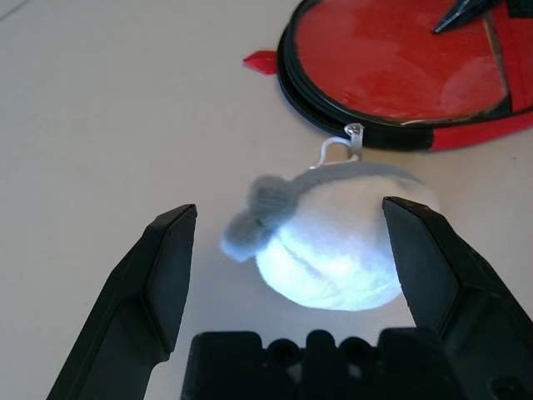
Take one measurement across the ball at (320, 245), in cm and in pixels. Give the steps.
Real size ≈ 6.7 cm
Opposite edges: (292, 300), (365, 162)
Size in pixels = √((365 - 292)² + (300 - 162)²) = 156 px
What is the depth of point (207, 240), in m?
0.20
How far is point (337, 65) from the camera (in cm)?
25.4
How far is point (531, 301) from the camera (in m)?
0.18
